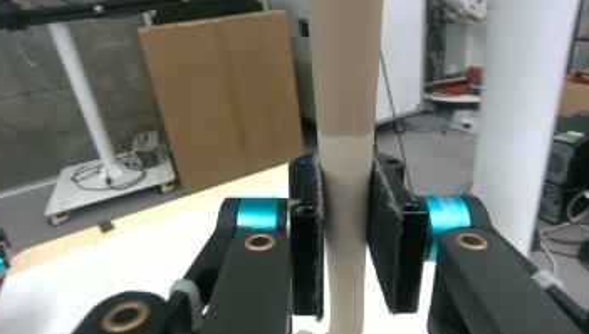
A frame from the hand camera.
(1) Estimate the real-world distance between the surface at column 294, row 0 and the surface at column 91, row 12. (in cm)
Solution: Around 142cm
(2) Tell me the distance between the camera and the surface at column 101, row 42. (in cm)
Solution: Around 234cm
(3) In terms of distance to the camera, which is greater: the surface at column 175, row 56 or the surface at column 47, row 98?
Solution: The surface at column 47, row 98
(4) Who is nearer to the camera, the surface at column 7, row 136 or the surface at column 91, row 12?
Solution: The surface at column 91, row 12
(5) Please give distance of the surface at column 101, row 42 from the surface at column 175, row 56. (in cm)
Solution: Around 83cm
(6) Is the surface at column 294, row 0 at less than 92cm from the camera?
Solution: No
